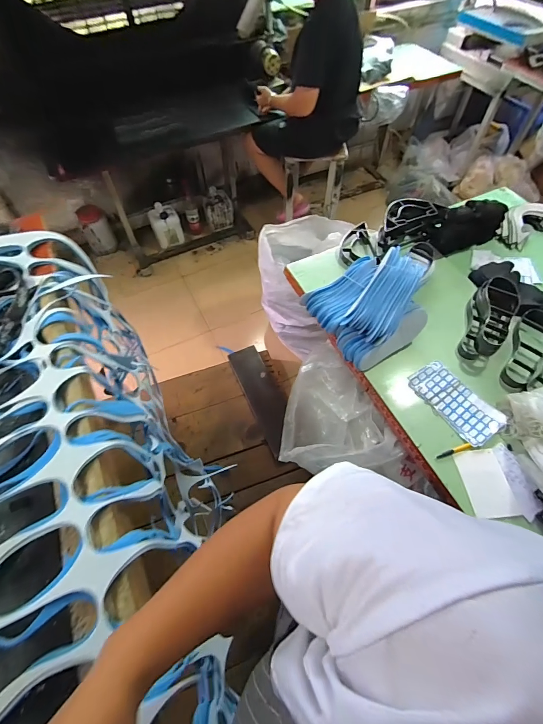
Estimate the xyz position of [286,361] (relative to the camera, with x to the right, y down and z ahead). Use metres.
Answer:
(0.082, -0.002, 1.849)

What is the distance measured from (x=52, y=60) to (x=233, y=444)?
6.809 ft

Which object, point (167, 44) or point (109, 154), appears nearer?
point (167, 44)

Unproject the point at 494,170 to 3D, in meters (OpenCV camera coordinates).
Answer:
(1.445, -1.241, 2.152)

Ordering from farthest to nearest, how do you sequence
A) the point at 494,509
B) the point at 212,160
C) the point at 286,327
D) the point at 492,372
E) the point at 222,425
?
the point at 212,160 → the point at 286,327 → the point at 222,425 → the point at 492,372 → the point at 494,509

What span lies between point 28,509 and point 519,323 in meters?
1.25

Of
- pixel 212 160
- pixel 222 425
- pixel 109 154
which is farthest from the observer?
pixel 212 160

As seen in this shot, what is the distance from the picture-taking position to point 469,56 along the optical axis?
6.382 feet

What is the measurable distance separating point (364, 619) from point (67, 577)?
1.325 ft

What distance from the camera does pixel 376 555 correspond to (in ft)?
0.61

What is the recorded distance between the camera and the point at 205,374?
1649 mm

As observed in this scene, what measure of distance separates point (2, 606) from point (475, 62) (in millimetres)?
2880

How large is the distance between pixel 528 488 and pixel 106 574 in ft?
2.81

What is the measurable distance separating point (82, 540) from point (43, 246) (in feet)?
2.41

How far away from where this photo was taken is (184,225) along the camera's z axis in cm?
231.2

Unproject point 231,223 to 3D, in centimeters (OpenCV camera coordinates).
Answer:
(-28.1, -98.0, 233.7)

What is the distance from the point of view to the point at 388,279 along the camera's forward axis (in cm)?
88.8

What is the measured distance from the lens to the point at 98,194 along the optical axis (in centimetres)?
216.6

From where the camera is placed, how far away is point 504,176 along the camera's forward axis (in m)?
2.11

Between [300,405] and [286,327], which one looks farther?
[286,327]

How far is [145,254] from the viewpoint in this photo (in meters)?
2.26

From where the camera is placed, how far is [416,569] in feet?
0.54

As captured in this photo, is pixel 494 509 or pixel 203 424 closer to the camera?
pixel 494 509
